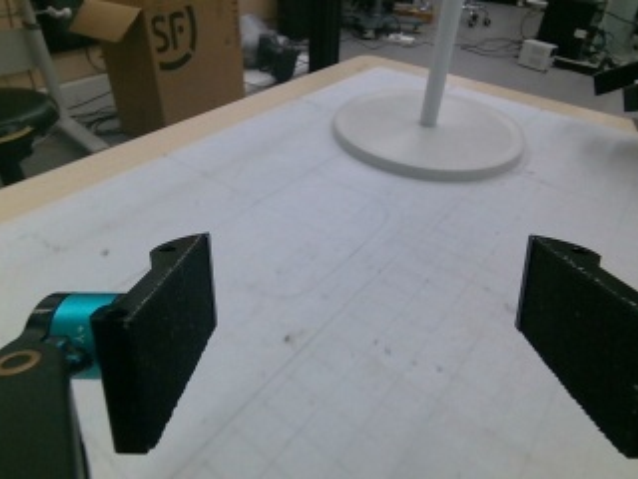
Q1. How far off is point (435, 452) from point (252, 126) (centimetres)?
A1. approx. 38.5 cm

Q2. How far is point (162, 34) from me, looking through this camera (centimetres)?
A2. approx. 158.3 cm

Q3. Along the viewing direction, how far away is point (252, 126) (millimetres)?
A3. approx. 488 mm

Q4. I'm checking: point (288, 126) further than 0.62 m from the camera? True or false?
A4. false

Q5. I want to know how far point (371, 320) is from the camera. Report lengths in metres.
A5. approx. 0.270 m

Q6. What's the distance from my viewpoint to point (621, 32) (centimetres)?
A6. approx. 303.1 cm

